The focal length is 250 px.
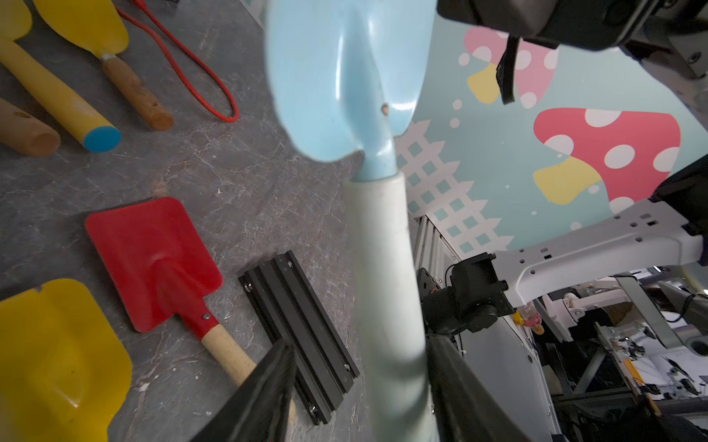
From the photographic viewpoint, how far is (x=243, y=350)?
20.2 centimetres

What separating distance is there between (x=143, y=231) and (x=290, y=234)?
5.97 inches

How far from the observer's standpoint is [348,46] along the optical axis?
0.201 ft

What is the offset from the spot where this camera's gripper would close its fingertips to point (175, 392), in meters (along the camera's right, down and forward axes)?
(-0.131, 0.069, 0.082)

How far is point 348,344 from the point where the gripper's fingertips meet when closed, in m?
0.229

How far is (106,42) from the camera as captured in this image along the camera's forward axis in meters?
0.263

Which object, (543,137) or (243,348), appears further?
(543,137)

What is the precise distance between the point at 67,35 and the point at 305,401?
0.403 m

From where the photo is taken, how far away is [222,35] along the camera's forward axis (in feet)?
1.441

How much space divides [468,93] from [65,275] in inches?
26.16

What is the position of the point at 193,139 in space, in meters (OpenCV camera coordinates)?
(-0.193, -0.082, 0.291)

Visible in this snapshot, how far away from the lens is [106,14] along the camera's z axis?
26.9 centimetres

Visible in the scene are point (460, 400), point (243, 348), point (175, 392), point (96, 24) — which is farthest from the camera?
point (96, 24)

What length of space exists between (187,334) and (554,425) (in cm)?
85.7

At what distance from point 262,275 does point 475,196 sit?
1.885ft

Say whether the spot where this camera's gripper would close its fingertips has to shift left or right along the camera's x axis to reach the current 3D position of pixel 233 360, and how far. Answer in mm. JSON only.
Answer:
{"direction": "left", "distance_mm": 98}

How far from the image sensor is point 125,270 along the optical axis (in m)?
0.183

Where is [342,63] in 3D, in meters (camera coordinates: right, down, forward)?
(-0.004, -0.035, 0.062)

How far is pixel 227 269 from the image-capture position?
9.67 inches

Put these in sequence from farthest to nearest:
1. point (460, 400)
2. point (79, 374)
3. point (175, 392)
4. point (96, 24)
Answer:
point (96, 24) → point (175, 392) → point (79, 374) → point (460, 400)

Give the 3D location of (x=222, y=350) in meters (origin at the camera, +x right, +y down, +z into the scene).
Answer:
(-0.106, 0.101, 0.194)

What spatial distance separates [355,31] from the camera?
0.062 meters

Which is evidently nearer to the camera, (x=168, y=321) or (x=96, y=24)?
(x=168, y=321)

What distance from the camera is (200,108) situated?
32.3cm

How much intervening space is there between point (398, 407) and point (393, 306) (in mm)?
30

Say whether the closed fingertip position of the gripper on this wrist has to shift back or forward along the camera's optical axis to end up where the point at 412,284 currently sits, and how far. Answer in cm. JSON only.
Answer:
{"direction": "back", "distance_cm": 2.1}
